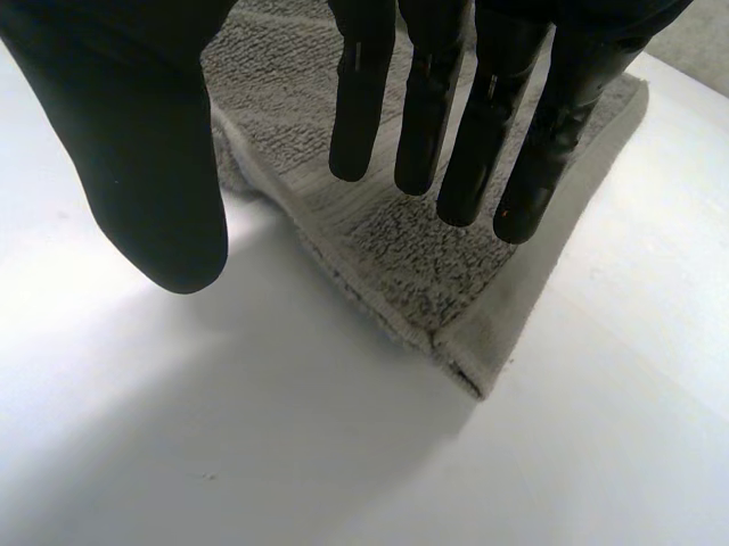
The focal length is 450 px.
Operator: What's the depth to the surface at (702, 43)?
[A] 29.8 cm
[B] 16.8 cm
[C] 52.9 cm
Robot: C
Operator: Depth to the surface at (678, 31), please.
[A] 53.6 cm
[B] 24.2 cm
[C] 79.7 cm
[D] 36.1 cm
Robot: A
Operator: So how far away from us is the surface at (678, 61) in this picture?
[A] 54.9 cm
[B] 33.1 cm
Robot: A
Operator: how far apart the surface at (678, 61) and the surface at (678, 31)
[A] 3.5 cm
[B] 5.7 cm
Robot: A
